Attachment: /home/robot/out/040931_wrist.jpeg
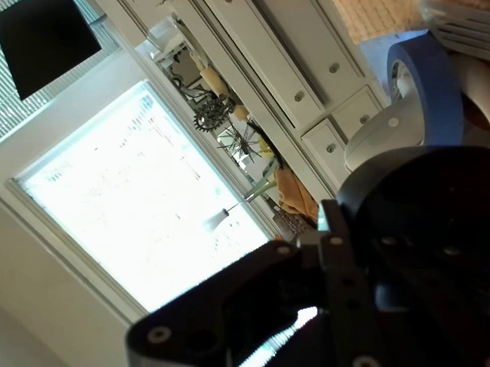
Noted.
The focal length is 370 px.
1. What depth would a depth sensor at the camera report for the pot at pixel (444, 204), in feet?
0.6 ft
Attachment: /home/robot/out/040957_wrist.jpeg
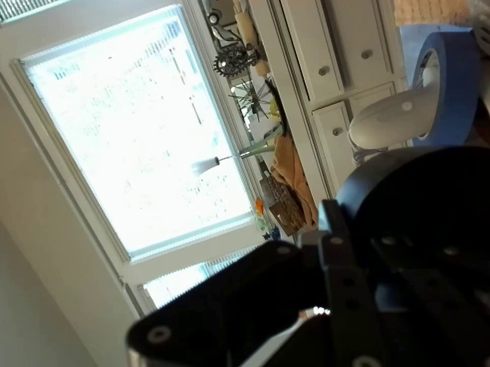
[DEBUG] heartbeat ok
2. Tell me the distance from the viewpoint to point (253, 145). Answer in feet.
6.2 ft
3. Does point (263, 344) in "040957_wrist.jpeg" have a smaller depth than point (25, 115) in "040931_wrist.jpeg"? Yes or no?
yes
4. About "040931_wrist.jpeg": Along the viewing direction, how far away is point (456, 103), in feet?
0.9 ft
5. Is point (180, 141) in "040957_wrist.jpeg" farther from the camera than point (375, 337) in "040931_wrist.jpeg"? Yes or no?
yes
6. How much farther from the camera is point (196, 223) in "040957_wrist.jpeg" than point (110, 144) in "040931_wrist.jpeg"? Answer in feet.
0.9 ft
